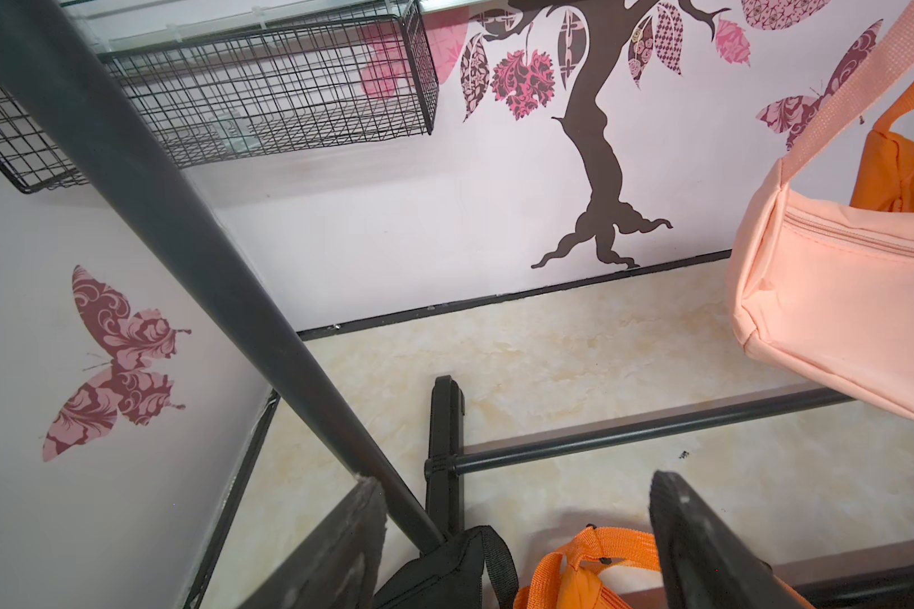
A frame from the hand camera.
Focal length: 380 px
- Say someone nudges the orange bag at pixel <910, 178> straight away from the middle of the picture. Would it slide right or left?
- Right.
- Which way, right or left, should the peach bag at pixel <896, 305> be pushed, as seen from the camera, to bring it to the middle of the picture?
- Left.
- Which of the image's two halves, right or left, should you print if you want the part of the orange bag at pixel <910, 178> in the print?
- Right.
